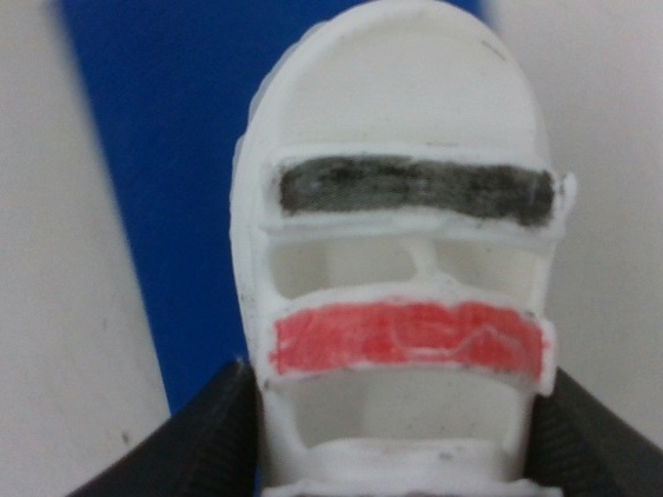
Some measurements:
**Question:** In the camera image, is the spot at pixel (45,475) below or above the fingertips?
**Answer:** Below.

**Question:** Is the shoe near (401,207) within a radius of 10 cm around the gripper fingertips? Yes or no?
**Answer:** Yes.

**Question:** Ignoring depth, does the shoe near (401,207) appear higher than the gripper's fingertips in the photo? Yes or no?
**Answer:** Yes.

